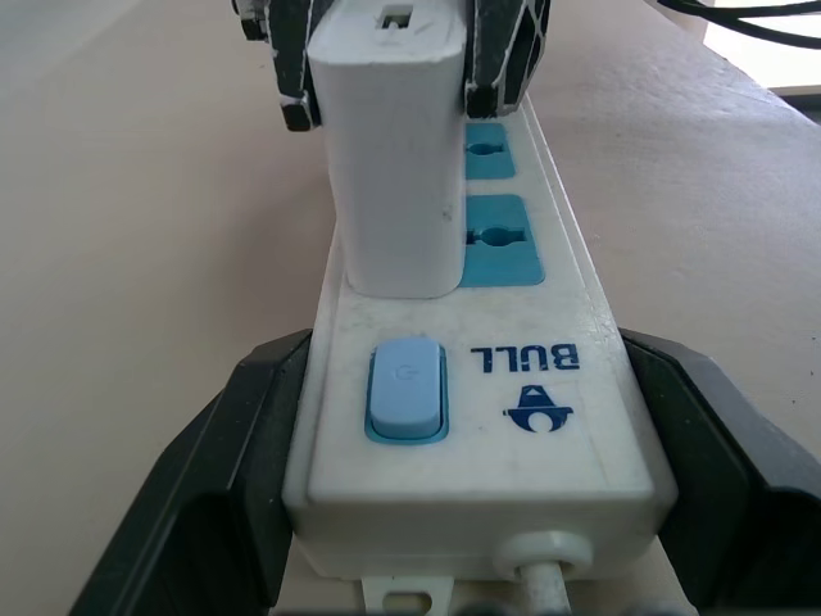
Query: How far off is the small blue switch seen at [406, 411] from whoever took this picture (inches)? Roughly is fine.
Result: 3 in
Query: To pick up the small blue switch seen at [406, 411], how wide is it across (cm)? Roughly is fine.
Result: 1 cm
